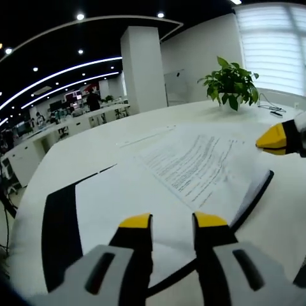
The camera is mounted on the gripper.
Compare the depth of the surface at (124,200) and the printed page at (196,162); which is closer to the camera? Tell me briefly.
That's the surface at (124,200).
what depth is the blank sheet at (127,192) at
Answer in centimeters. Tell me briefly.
25.1 centimetres or so.
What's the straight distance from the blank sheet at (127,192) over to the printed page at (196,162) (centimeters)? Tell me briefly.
16.2 centimetres
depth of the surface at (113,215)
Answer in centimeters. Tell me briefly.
The depth is 20.5 centimetres.
